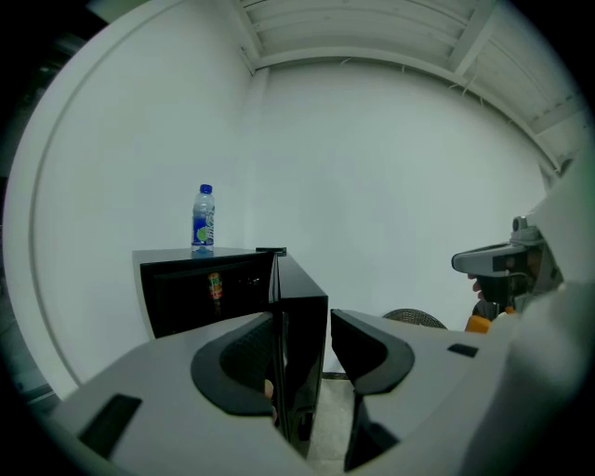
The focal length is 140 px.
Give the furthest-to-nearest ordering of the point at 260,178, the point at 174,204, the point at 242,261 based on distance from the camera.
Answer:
1. the point at 260,178
2. the point at 174,204
3. the point at 242,261

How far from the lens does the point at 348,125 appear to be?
2.470 ft

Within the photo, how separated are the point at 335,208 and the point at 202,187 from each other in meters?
0.657

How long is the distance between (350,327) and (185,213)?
73.6cm

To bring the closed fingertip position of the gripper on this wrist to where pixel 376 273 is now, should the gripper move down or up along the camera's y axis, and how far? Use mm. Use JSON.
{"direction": "down", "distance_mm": 149}

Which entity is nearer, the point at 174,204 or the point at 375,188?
the point at 174,204

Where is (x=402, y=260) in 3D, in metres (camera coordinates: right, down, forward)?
(0.601, 0.127, 0.715)

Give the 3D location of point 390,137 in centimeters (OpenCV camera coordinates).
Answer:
(59.5, -67.0, 70.1)

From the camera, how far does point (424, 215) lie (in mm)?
681

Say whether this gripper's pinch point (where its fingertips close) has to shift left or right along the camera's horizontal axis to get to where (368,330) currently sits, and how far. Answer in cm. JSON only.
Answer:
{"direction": "right", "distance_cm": 3.1}

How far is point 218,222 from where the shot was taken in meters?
0.741

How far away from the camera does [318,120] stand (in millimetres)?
789

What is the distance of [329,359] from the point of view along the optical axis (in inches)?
30.43

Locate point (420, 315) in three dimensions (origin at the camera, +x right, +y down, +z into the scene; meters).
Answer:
(0.755, 0.479, 0.649)

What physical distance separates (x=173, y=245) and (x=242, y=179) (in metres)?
0.578

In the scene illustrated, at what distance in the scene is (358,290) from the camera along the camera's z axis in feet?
2.520

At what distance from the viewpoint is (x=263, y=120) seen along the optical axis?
0.862 metres

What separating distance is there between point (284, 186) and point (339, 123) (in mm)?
581

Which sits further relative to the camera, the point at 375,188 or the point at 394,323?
the point at 375,188

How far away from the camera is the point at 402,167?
69.9cm

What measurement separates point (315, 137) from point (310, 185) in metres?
0.348

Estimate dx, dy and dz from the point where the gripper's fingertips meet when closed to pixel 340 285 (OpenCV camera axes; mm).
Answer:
(233, 223, 678)

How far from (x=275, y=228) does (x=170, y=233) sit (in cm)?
55.5

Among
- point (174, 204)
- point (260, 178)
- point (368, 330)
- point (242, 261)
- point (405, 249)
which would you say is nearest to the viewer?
point (368, 330)

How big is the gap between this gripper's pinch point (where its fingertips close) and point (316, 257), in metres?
0.710

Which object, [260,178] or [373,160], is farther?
[260,178]

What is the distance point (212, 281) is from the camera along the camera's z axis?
0.419 metres
